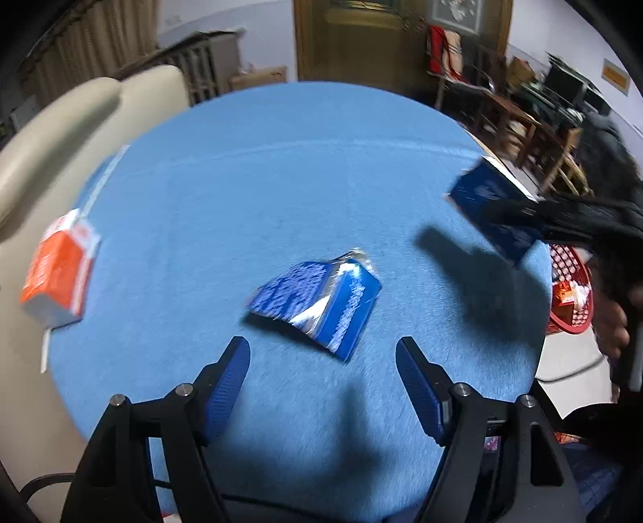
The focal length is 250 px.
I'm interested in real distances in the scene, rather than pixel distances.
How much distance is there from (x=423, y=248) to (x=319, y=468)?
0.203 metres

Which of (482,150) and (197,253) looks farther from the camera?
(482,150)

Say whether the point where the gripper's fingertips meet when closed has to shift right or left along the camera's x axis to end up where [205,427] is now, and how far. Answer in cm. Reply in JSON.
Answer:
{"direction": "left", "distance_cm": 3.5}

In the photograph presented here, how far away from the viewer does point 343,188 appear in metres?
0.263

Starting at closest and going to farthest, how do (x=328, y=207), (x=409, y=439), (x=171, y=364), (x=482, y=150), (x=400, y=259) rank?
(x=409, y=439) < (x=171, y=364) < (x=400, y=259) < (x=328, y=207) < (x=482, y=150)

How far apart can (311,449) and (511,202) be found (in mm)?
217

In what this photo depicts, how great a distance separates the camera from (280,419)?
146 mm

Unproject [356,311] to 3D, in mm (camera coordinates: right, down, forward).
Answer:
(25, 25, 170)

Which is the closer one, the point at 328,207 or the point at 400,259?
the point at 400,259

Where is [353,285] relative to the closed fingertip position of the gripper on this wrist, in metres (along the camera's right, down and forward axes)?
(0.023, -0.027, 0.041)

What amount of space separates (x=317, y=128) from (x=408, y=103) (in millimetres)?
287

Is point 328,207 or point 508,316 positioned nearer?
point 508,316

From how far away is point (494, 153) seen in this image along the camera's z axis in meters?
1.380

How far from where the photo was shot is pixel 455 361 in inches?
6.35

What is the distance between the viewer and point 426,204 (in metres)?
0.249

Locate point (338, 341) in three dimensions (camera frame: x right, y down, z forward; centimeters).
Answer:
(1.2, 4.4, 16.0)

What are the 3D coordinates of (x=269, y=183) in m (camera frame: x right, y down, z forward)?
(-0.060, -0.107, 0.271)

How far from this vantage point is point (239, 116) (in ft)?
1.338

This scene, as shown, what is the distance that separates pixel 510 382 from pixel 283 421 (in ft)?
0.607

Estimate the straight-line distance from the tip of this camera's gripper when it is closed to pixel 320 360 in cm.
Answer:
4.6

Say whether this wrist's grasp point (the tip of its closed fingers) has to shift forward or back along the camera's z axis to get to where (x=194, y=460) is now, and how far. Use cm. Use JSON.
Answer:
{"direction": "back", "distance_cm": 8.7}

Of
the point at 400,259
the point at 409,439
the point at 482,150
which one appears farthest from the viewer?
the point at 482,150

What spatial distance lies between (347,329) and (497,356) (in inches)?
5.27

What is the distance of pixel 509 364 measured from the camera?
0.504 feet

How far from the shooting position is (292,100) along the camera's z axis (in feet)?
1.450

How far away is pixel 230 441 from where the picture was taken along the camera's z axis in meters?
0.135

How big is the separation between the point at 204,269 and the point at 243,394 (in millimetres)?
118
